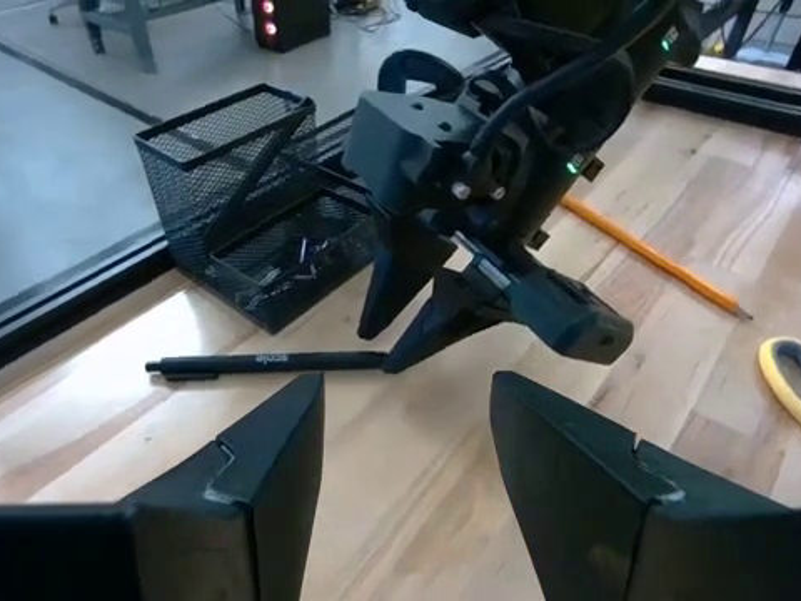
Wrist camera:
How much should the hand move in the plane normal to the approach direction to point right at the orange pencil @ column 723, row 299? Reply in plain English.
You'd move 21.1 centimeters right and 5.6 centimeters down.
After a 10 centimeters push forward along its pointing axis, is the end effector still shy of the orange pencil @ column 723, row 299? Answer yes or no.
Yes
